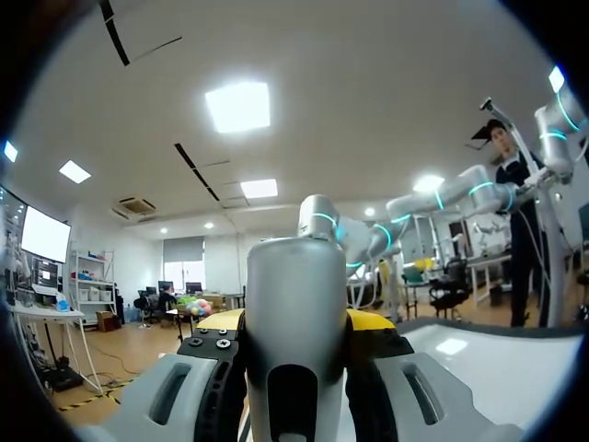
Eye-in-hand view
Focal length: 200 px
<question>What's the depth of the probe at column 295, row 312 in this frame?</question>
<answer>3.0 in</answer>
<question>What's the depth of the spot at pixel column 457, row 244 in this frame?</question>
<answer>157.2 in</answer>
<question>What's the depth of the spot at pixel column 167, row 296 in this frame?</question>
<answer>146.8 in</answer>
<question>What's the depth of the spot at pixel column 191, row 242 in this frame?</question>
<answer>184.0 in</answer>
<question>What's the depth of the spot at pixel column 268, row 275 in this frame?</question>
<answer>3.2 in</answer>
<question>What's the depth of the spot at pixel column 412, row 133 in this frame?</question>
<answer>84.8 in</answer>
